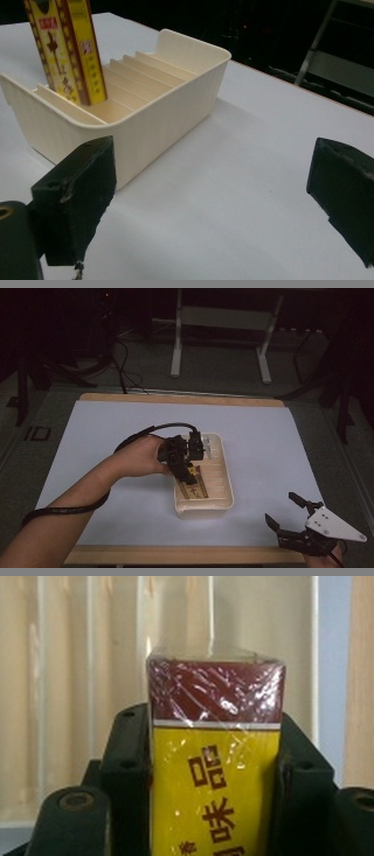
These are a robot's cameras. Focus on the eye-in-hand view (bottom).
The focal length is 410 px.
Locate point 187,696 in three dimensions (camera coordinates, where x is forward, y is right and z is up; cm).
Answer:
(7.9, 0.0, 0.4)

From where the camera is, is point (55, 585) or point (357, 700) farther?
point (357, 700)

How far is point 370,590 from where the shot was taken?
0.916ft

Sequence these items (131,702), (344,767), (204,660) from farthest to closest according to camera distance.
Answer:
(344,767), (131,702), (204,660)

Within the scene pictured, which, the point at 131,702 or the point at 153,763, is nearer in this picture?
the point at 153,763

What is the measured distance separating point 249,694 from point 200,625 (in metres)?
0.16

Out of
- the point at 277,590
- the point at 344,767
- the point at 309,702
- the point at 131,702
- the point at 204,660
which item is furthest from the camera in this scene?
the point at 344,767

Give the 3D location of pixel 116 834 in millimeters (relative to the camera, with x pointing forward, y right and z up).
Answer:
(80, -14, -24)

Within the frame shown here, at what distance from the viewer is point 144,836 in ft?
0.27

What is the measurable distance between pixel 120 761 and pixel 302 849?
4.1 centimetres

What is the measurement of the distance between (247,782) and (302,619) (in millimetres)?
112

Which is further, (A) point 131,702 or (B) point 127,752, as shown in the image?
(A) point 131,702

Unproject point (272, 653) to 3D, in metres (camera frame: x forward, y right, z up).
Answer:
(0.208, 0.042, 0.031)

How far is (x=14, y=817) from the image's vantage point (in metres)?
0.19

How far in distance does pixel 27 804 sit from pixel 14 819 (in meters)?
0.01

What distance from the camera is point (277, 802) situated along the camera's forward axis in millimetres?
81

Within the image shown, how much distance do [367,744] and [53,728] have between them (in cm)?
19.5

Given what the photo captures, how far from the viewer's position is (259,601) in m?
0.22

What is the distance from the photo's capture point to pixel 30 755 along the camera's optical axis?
0.671ft

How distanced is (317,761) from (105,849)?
4.6cm

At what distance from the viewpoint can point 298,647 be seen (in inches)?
6.99

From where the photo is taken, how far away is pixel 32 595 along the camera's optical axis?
21.0cm

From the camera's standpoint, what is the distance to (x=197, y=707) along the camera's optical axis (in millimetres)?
80
